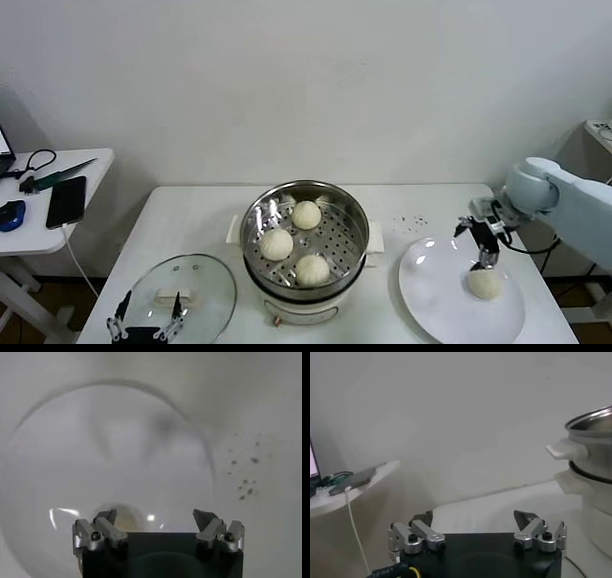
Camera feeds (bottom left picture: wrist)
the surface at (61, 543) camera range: 303 mm
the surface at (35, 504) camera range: 293 mm
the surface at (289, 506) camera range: 378 mm
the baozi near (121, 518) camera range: 322 mm
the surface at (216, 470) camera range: 353 mm
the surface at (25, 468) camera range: 285 mm
